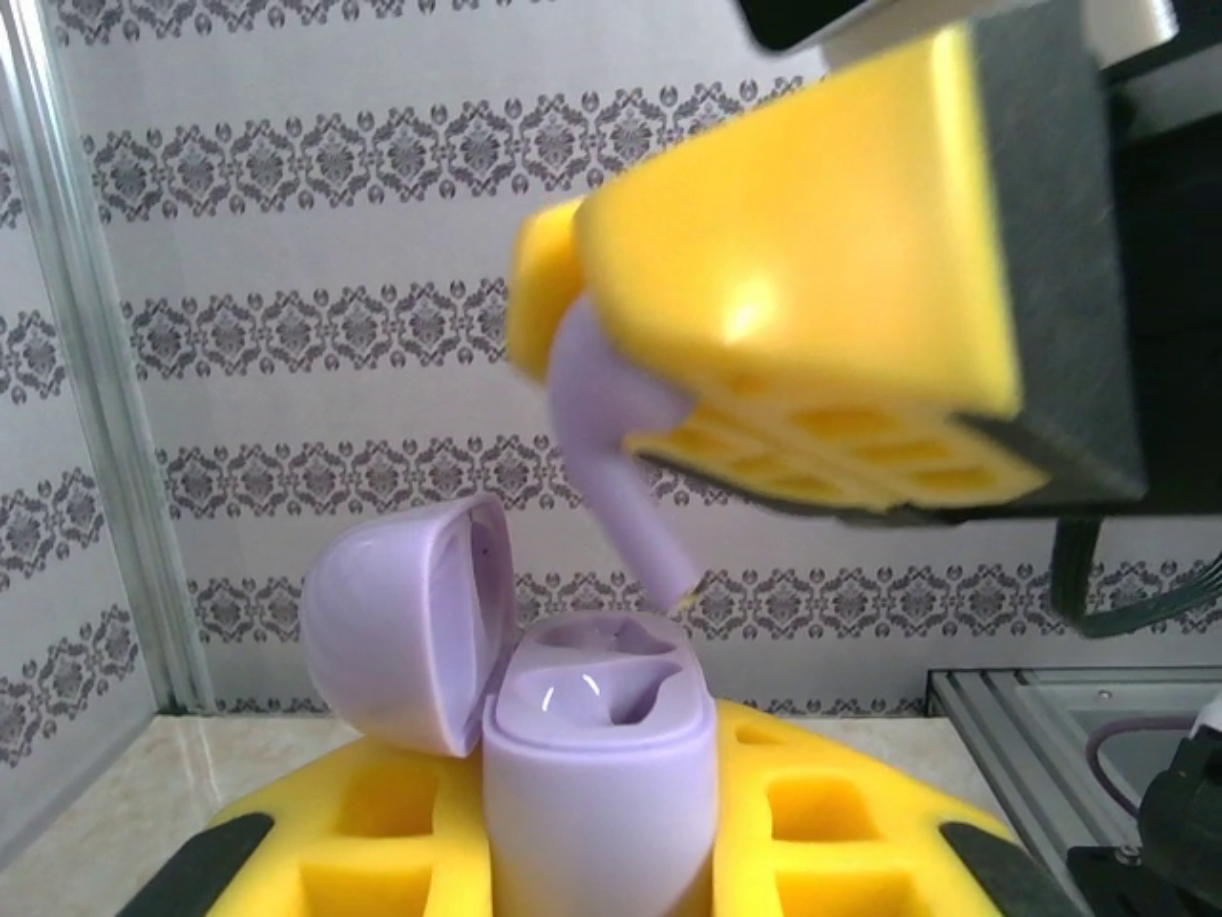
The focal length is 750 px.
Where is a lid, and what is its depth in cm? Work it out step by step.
Position in the image: (409, 612)
Opposite edges: (401, 514), (416, 750)
Apparent span = √((416 − 401)² + (750 − 514)²) = 236 px
Real span ≈ 2.2 cm
Depth = focal length × real span ÷ apparent span = 750 × 2.2 ÷ 236 = 7.0 cm
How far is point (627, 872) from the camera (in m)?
0.06
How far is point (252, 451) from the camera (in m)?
0.68
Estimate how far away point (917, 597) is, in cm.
66.3
